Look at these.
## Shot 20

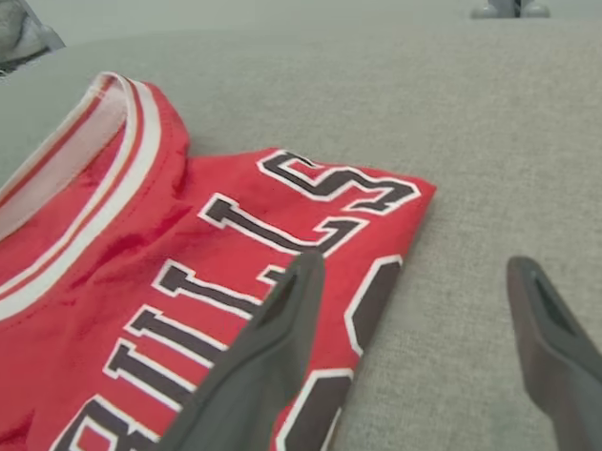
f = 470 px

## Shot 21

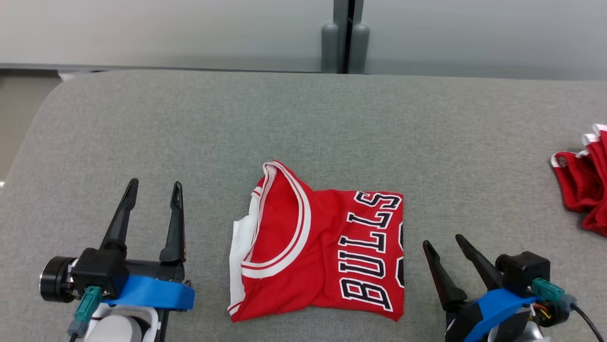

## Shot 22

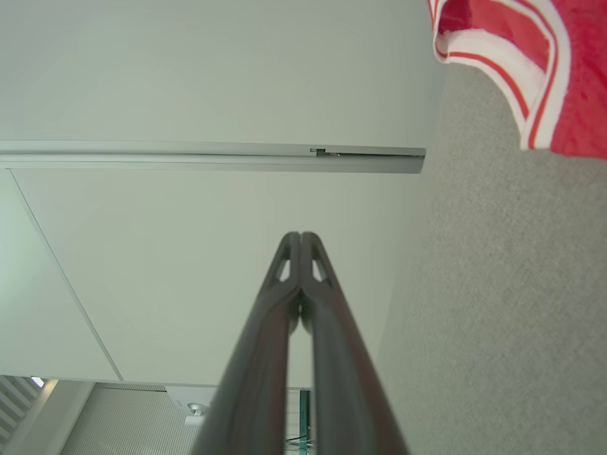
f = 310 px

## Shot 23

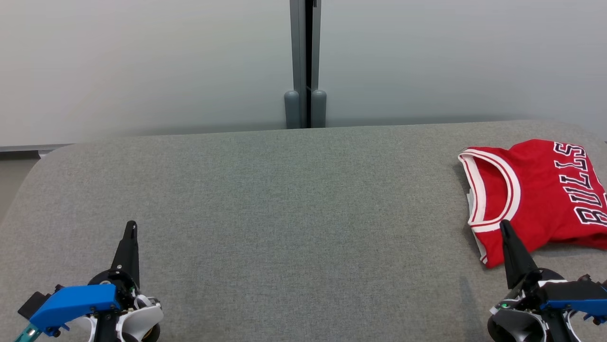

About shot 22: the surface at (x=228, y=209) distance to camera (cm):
80.2
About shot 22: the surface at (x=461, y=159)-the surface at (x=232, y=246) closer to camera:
surface at (x=461, y=159)
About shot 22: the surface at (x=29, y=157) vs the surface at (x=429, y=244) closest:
surface at (x=429, y=244)
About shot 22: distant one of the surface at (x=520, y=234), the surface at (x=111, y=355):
surface at (x=111, y=355)
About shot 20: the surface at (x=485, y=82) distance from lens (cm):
26.4
